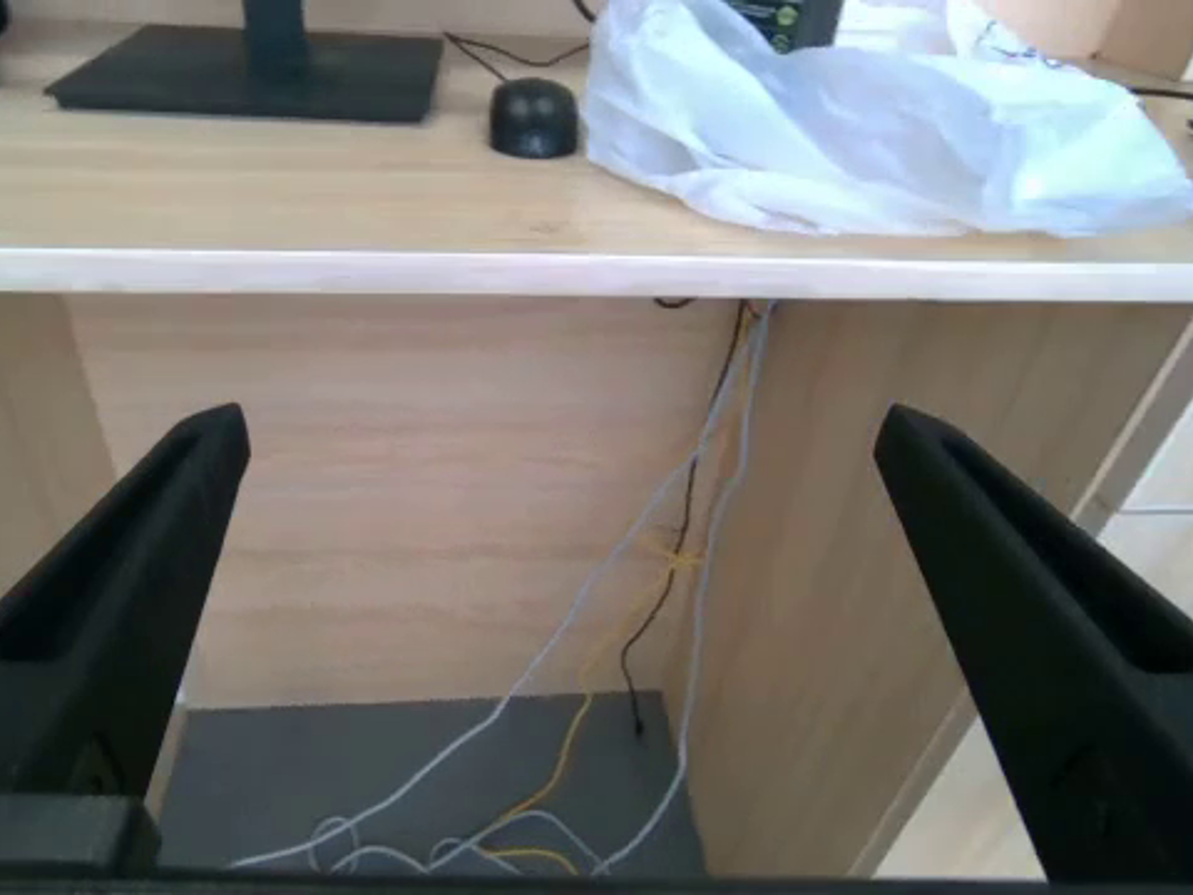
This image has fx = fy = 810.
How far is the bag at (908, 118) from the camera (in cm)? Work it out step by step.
True size: about 24.2 cm
Opposite edges: (585, 118), (1147, 118)
Apparent size = 1147 - 585 = 562 px
Distance = focal length * true size / apparent size = 810 * 24.2 / 562 = 34.9 cm
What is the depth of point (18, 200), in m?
0.39
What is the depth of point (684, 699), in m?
1.15
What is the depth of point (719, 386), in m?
0.92
